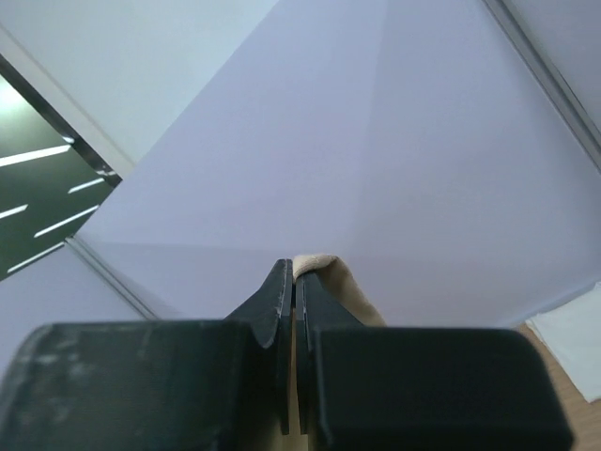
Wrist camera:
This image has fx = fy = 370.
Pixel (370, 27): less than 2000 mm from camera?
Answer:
Yes.
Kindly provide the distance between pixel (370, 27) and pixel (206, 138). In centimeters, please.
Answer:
Roughly 45.1 cm.
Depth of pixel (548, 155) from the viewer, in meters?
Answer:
Roughly 0.775 m.
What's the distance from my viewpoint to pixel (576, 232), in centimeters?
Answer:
Roughly 82.4 cm.
